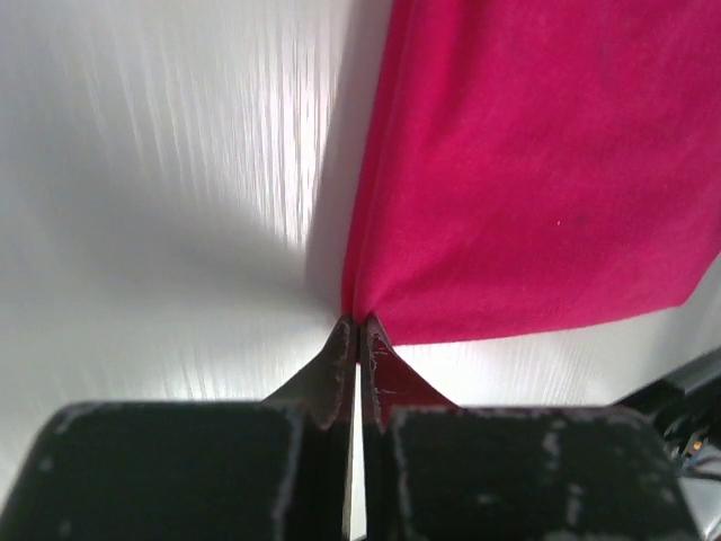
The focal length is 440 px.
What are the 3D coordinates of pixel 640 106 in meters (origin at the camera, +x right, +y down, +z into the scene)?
(0.112, -0.065, 0.173)

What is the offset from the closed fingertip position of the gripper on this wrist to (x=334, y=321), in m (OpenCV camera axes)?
(-0.008, 0.001, 0.005)

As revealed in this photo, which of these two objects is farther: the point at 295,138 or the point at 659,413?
the point at 659,413

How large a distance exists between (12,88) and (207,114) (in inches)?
1.50

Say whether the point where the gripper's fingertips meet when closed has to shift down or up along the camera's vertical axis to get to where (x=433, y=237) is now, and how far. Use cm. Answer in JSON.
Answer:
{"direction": "up", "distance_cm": 2.9}

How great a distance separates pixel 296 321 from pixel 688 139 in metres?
0.193

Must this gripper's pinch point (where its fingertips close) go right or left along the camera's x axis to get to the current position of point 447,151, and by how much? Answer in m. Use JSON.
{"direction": "right", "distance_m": 0.030}

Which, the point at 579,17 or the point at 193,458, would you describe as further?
the point at 579,17

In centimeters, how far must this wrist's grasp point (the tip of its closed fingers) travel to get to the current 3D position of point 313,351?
2.1

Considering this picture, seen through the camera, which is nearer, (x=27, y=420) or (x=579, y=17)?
(x=27, y=420)

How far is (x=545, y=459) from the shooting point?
0.101ft

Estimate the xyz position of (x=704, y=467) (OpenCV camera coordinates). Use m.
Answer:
(0.355, 0.204, 0.441)

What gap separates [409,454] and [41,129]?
0.104m

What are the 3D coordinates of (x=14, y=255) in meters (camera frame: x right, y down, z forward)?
(-0.080, -0.003, 0.099)

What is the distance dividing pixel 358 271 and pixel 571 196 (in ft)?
0.324

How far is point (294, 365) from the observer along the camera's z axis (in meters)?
0.155

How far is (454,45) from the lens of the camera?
0.127m

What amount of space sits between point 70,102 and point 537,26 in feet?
0.436

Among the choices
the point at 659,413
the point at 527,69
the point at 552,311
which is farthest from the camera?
the point at 659,413

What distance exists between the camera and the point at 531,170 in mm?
162

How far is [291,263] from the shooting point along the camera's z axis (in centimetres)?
13.7

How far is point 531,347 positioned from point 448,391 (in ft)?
0.176

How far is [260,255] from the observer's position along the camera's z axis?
0.429ft

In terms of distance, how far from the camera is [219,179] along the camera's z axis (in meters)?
0.115

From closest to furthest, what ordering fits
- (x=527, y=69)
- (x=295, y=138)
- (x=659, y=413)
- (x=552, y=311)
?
1. (x=295, y=138)
2. (x=527, y=69)
3. (x=552, y=311)
4. (x=659, y=413)

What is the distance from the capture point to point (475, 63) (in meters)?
0.132

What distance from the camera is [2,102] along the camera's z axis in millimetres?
88
